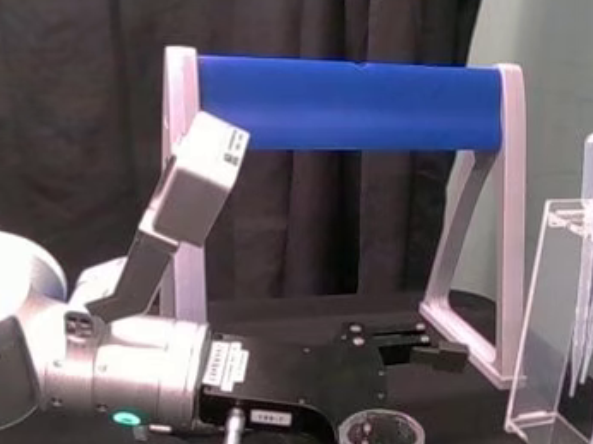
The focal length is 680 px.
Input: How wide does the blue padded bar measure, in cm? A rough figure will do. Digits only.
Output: 7
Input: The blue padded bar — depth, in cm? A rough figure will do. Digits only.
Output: 52
